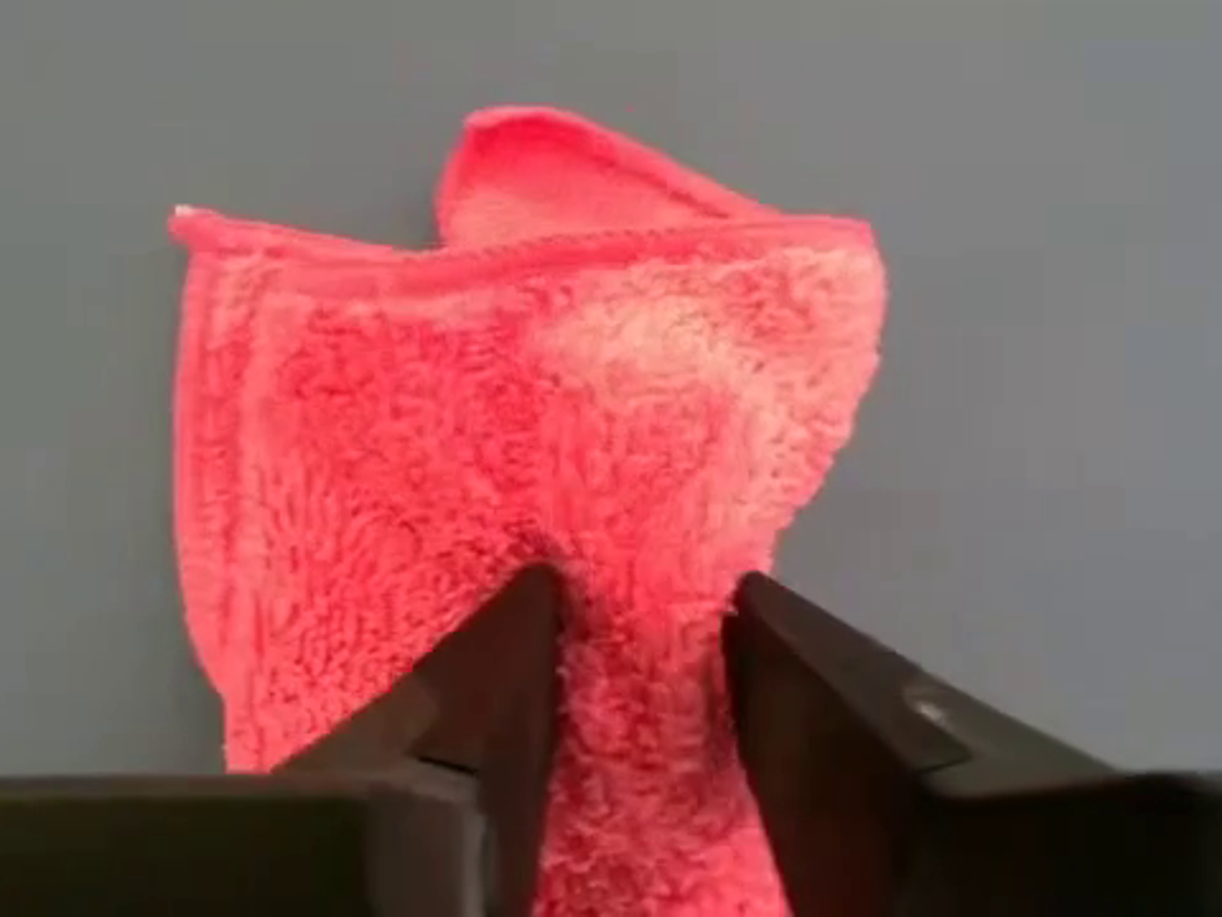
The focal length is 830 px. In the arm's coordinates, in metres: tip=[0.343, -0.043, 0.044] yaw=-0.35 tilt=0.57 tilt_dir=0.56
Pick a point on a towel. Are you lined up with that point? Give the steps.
Towel: pixel (637, 668)
Where the gripper would land: (638, 610)
Gap right in the image ≈ 0.000 m
Gap up in the image ≈ -0.008 m
Image right, in the arm's axes = (cos(yaw), sin(yaw)) = (cos(-0.35), sin(-0.35)) = (0.939, -0.343)
Image up, in the arm's axes = (-sin(yaw), cos(yaw)) = (0.343, 0.939)
Move = gap right * image right + gap up * image up = 0.000 * (0.939, -0.343) + (-0.008) * (0.343, 0.939) = (-0.003, -0.008) m
New position = tip + move = (0.343, -0.043) + (-0.003, -0.008) = (0.340, -0.051) m
Length of the move = sqrt((-0.003)^2 + (-0.008)^2) = 0.009 m
Lined up (within 0.02 m)? 0.009 < 0.02, so yes
